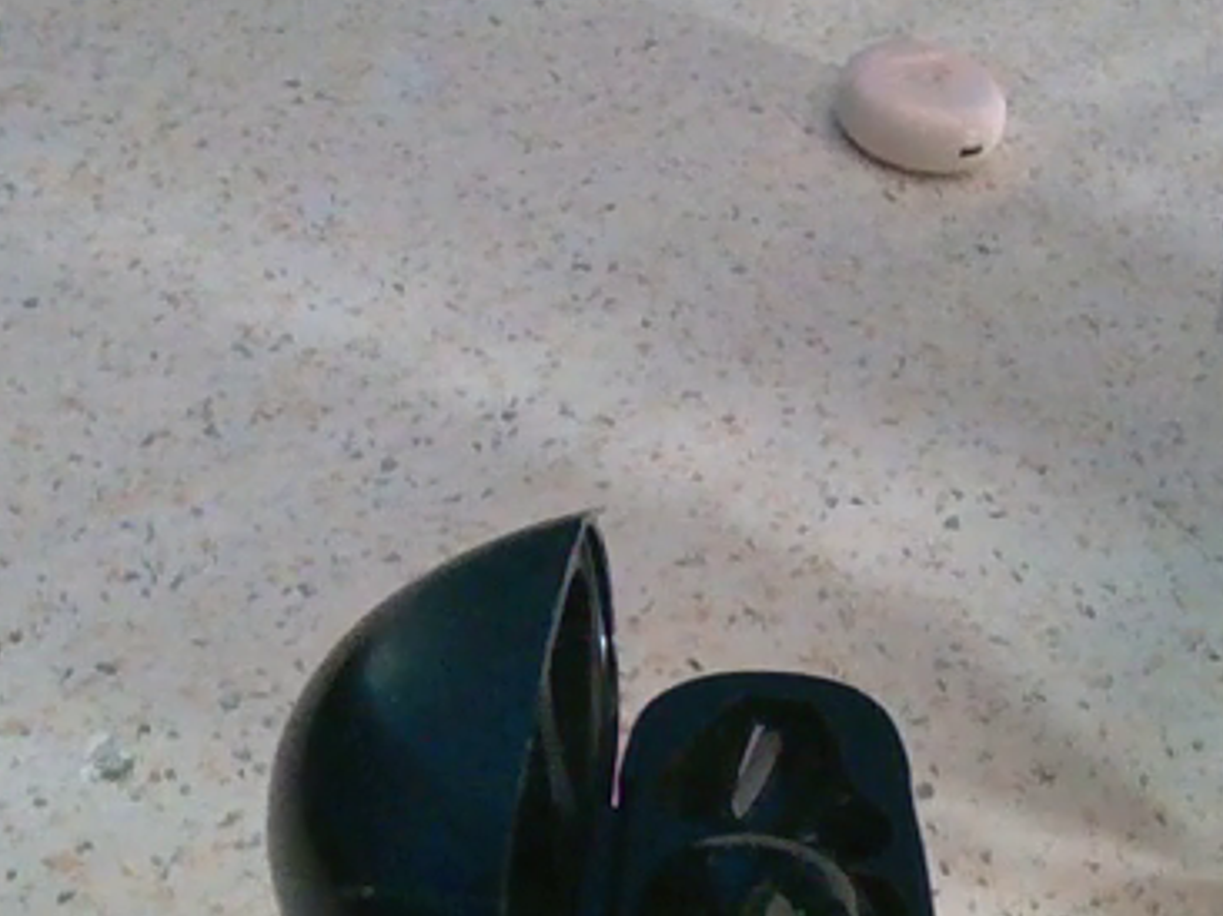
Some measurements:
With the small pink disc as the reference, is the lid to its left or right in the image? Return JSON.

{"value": "left"}

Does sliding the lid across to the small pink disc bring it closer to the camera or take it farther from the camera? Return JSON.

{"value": "farther"}

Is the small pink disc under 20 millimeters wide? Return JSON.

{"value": false}

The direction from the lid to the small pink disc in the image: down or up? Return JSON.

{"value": "up"}

